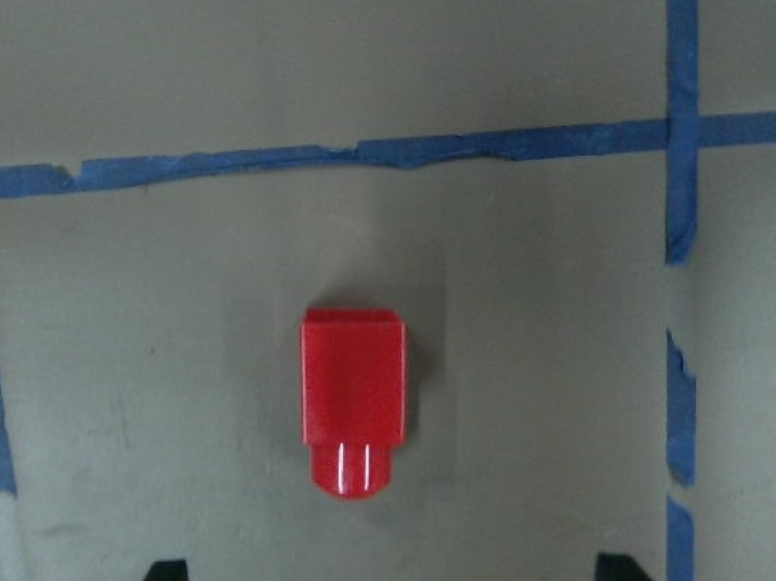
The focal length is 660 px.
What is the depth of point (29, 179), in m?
0.215
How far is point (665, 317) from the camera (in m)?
0.225
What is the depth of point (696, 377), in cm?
22.9
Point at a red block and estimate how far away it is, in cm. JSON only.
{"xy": [356, 413], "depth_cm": 19.6}
